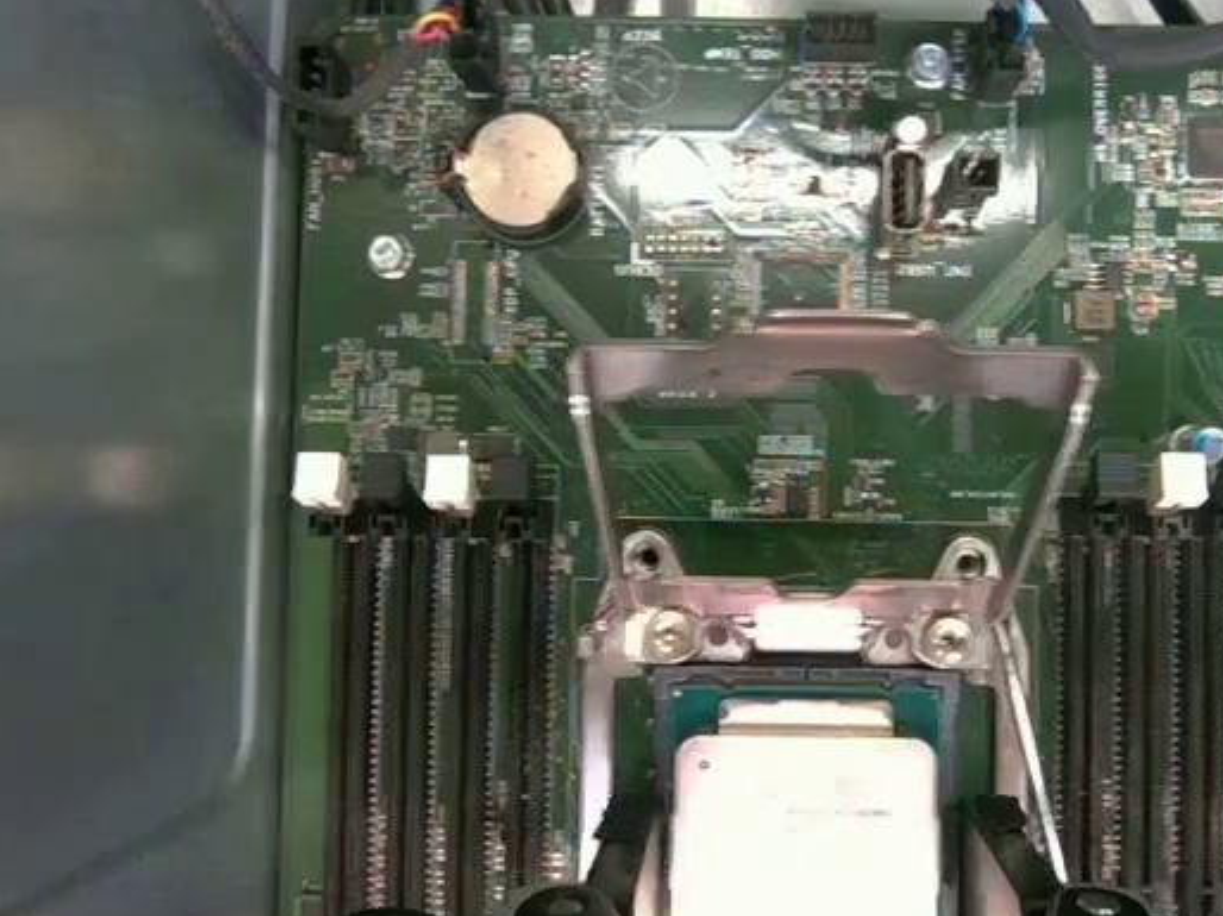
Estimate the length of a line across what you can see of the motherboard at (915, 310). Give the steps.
True span ≈ 14.2 cm
Edge pixels: (901, 843), (923, 22)
Apparent span = √((923 - 901)² + (843 - 22)²) = 821 px
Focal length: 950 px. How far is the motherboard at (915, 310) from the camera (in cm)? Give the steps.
Depth = focal length × true span / apparent span = 950 × 14.2 / 821 = 16.4 cm
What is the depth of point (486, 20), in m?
0.16
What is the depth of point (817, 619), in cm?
15.7
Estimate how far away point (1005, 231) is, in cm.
16.5
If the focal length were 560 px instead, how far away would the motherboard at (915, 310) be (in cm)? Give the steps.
Depth = focal length × true span / apparent span = 560 × 14.2 / 821 = 9.7 cm
